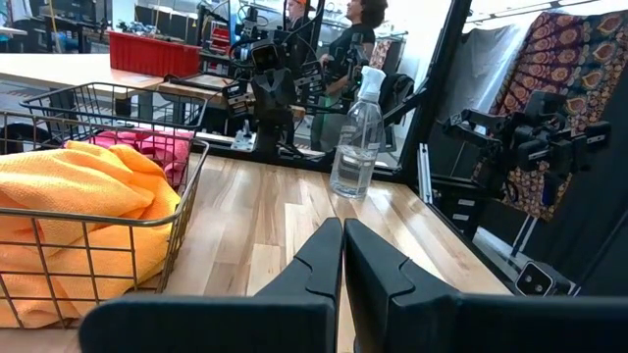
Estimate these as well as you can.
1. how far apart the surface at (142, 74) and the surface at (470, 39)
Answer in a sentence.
I'd say 3.2 m.
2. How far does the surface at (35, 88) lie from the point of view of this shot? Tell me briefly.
Roughly 1.3 m.
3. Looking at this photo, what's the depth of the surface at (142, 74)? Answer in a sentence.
The camera is 1.9 m from the surface at (142, 74).
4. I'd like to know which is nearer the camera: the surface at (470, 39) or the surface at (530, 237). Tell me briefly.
The surface at (530, 237), by the look of it.
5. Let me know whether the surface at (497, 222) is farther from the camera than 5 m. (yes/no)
no
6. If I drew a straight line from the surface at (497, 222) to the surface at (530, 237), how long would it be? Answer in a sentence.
The distance is about 0.3 m.
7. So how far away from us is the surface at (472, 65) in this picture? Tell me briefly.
About 3.2 m.
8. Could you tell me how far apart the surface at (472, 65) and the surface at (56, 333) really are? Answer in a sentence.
That's roughly 3.7 m.
